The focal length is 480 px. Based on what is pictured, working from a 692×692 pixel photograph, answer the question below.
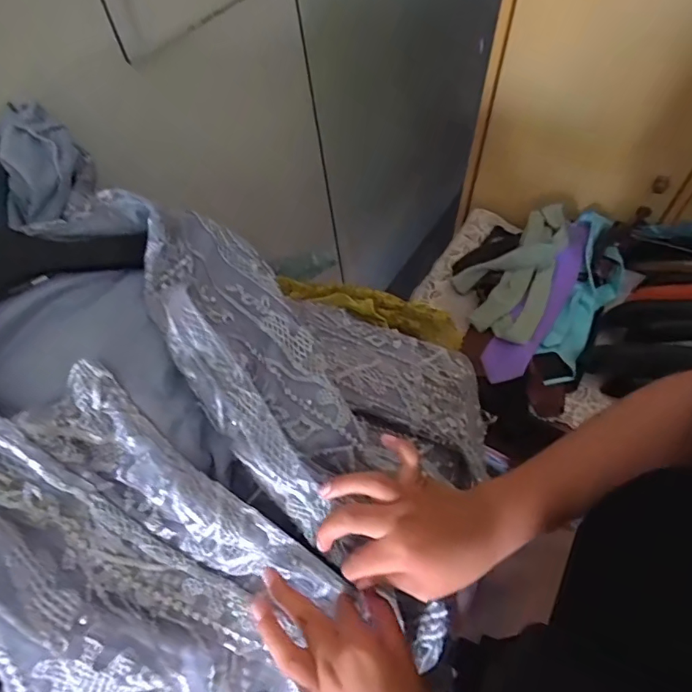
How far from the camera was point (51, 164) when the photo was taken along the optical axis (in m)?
0.413

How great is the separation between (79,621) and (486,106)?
975mm

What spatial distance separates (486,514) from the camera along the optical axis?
338 mm

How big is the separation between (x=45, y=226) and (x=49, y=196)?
0.095 ft

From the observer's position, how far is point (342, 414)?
42.2cm

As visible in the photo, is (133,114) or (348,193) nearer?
(133,114)

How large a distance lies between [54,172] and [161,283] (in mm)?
127

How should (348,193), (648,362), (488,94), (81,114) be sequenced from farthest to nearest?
(348,193) > (488,94) > (81,114) > (648,362)

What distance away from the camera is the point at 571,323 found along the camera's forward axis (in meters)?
0.793

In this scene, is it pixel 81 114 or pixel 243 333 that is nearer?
pixel 243 333

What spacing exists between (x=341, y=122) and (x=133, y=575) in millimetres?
1072

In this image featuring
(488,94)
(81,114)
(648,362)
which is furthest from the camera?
(488,94)

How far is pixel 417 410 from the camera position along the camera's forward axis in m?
0.547

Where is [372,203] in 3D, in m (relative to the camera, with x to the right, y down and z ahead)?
(0.069, -0.380, 1.279)

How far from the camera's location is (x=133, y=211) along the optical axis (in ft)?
1.452

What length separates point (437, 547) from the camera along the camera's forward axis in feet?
1.069

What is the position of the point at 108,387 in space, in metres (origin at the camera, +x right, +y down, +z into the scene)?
(-0.178, 0.031, 0.361)

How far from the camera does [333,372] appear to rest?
1.675ft

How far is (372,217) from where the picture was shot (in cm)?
131.4

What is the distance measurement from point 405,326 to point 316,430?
30.2 centimetres

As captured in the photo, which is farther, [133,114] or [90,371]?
[133,114]

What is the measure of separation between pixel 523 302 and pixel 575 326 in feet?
0.310

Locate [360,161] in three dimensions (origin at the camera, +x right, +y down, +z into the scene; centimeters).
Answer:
(3.6, -46.4, 121.4)
